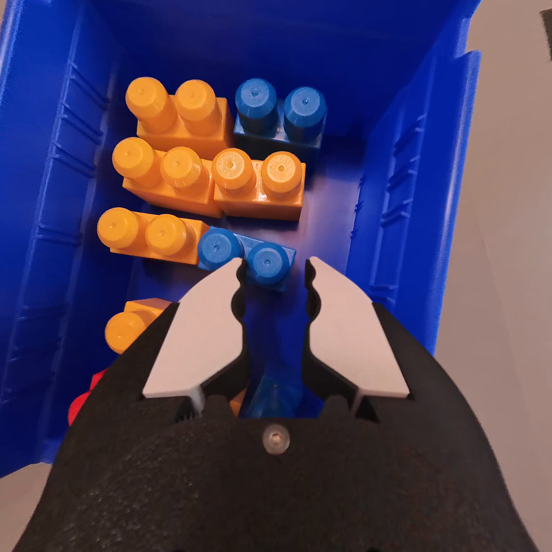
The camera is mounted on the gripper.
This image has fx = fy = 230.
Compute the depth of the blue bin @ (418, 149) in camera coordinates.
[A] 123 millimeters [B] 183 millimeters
A

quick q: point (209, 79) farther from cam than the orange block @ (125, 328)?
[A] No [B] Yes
B

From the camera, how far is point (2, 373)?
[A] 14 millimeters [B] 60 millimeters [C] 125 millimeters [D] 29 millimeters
C

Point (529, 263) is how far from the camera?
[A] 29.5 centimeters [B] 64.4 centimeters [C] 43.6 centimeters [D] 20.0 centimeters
D

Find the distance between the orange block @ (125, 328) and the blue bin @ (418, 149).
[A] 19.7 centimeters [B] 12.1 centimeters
A

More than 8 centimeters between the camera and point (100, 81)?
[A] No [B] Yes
B

